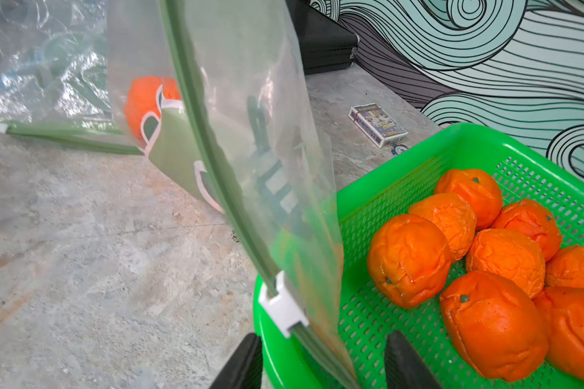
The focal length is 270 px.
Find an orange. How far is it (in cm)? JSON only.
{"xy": [492, 318], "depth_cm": 21.2}
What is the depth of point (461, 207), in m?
0.290
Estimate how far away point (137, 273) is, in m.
0.227
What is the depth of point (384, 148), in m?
0.453
